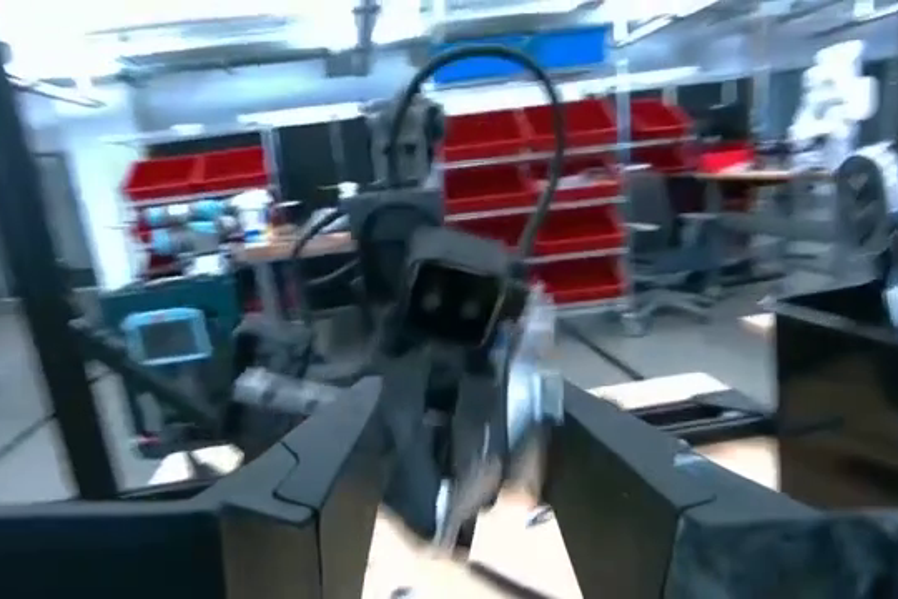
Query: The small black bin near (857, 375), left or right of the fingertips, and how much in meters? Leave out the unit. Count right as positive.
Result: 0.17
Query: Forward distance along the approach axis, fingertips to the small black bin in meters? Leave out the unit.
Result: 0.09
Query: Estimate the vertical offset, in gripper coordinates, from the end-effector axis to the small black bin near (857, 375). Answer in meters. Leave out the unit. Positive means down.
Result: 0.04
